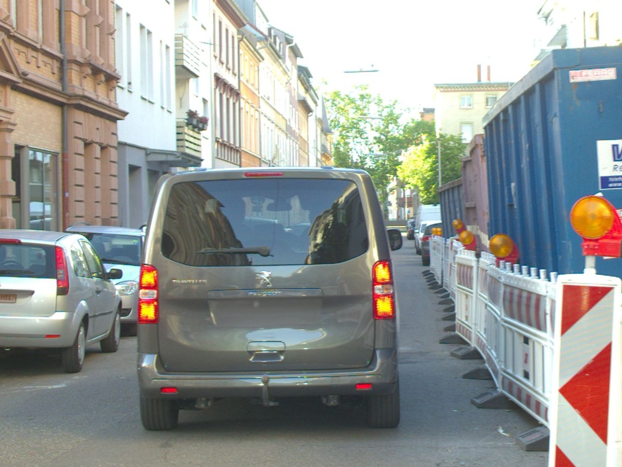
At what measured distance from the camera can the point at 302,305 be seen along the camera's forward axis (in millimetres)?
9782

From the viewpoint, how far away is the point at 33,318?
49.0 ft

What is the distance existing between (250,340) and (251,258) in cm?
53

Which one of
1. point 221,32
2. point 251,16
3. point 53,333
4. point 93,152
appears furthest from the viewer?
point 251,16

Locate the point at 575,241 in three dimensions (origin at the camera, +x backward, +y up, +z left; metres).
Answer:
(-9.13, -0.05, -1.65)

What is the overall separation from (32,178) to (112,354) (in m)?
11.2

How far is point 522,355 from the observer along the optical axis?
11353mm

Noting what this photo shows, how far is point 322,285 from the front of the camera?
31.9ft

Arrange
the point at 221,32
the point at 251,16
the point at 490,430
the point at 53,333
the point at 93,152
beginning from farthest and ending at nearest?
the point at 251,16
the point at 221,32
the point at 93,152
the point at 53,333
the point at 490,430

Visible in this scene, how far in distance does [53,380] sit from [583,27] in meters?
59.5

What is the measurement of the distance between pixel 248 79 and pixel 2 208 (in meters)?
41.2

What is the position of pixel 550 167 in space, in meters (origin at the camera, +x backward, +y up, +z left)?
(-10.24, 0.46, -1.68)

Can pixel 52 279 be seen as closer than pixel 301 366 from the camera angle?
No

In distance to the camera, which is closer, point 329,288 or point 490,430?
point 329,288

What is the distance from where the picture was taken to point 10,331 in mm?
14971

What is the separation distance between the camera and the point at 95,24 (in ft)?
105

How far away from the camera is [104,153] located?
33.4 metres

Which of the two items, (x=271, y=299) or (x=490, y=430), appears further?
(x=490, y=430)

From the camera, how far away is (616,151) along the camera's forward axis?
8.78 metres

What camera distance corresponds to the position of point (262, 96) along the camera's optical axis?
73325 mm

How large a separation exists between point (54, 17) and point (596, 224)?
23.0 metres

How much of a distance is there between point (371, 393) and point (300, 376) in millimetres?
485

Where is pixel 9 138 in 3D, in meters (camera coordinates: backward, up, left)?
(-25.95, 1.64, 5.30)
